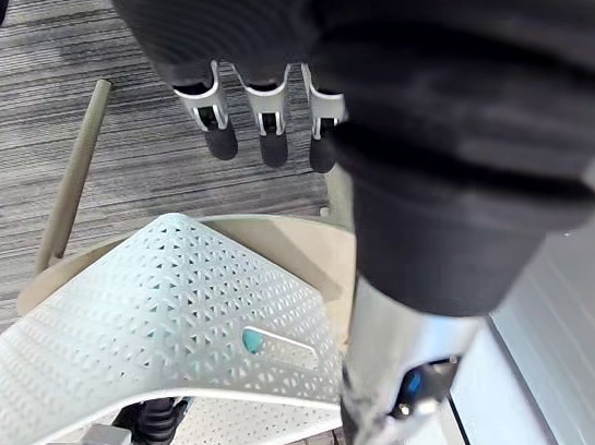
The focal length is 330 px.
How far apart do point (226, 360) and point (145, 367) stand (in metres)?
0.048

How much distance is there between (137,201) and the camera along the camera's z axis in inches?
30.70

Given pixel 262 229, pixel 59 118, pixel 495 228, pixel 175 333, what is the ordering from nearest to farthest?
pixel 495 228, pixel 175 333, pixel 262 229, pixel 59 118

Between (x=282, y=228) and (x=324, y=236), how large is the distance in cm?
4.4

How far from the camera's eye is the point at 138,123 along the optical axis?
2.091ft

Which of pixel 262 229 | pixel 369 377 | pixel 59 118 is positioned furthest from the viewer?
pixel 59 118

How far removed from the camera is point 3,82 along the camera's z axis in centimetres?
55.3

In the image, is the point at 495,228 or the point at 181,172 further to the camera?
the point at 181,172

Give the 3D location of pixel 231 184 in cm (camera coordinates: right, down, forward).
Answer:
(-15.5, -9.0, 78.1)

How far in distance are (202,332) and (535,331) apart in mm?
435

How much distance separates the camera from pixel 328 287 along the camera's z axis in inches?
14.86

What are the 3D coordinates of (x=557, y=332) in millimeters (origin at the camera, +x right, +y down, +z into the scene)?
(306, 129, 377)

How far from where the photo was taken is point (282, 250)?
1.039ft

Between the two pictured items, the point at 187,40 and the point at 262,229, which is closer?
the point at 187,40

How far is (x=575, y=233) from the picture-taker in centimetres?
32.1

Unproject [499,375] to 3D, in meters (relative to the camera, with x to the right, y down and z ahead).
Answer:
(0.319, 0.242, 0.509)

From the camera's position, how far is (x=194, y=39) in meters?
0.072

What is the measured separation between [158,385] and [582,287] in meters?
0.396

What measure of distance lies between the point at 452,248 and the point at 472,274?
0.011 metres

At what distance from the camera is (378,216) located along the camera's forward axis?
0.071 metres

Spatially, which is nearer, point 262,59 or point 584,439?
point 262,59

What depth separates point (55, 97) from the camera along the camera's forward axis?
0.580 m
